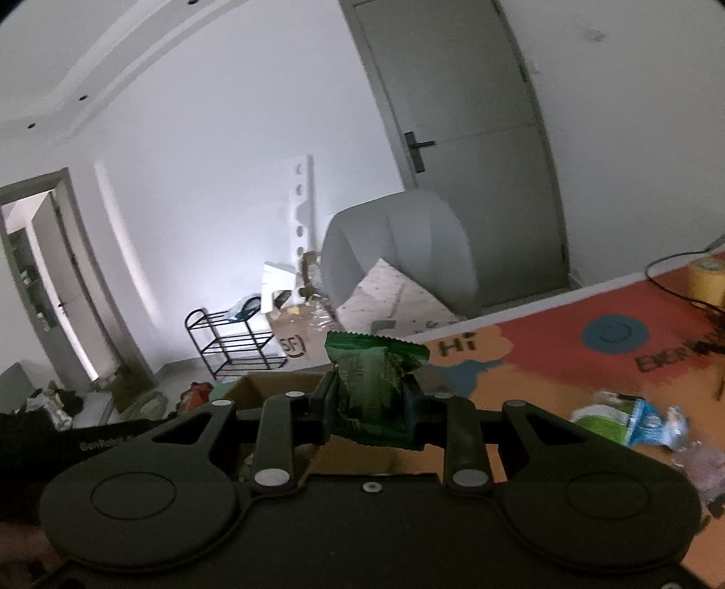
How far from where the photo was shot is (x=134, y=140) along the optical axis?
1797mm

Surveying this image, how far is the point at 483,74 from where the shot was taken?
1.49 meters

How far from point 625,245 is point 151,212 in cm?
282.5

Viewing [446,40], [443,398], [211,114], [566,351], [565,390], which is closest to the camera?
[443,398]

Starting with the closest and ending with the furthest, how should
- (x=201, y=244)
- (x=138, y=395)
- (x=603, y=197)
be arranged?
(x=603, y=197), (x=201, y=244), (x=138, y=395)

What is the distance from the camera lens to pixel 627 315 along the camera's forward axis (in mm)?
369

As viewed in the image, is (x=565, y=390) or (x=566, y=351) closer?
(x=565, y=390)

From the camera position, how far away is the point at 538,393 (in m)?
0.32

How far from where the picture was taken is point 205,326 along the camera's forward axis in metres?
2.25

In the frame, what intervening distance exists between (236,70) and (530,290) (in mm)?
2285

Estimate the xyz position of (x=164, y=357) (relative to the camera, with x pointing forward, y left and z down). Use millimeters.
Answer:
(2501, 1792, 503)

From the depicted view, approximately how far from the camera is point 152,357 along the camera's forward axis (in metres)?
2.44

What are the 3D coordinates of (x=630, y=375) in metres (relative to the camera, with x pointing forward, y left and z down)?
(0.281, -0.279, 0.083)

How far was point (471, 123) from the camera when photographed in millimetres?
1619

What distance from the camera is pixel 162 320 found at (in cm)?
235.5

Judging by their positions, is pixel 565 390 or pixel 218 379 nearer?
pixel 565 390

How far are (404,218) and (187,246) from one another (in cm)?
171.5

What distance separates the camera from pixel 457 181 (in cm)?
175.4

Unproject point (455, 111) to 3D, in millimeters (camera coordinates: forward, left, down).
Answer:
(1602, -448, -1016)

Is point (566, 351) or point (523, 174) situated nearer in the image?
point (566, 351)

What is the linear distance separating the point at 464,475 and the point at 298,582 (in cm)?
3.7

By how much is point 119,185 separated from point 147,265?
2.223ft

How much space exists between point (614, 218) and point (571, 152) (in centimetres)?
43.7
